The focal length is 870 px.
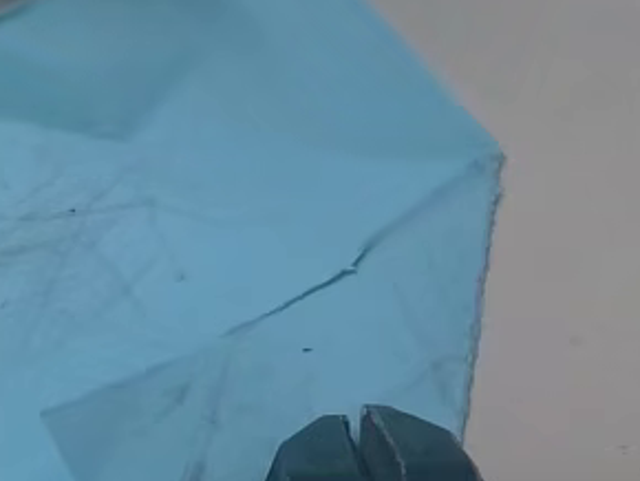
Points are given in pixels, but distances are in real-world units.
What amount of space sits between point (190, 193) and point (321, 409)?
0.04 meters

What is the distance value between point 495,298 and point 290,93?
0.05 meters

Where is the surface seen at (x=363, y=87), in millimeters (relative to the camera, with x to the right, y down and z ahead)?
(6, -23, 135)

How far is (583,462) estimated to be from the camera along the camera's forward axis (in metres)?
0.10

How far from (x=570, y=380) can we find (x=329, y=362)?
3.1cm

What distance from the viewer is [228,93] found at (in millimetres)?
137

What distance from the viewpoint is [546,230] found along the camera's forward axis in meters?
0.12

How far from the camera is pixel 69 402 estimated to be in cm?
10.7

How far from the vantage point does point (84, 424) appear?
10.5cm

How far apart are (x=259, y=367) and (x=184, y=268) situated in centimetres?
1.9

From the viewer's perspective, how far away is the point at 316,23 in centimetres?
14.5

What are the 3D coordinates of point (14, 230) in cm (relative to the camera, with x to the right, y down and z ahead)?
(-4.4, -0.1, 12.5)

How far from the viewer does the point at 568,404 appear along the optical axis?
0.351ft

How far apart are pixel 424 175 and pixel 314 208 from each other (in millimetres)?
16

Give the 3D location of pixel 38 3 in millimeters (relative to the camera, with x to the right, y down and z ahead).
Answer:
(-51, -43, 161)

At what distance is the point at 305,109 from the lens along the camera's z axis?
0.436ft

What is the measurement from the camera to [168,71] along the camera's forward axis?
0.14 m
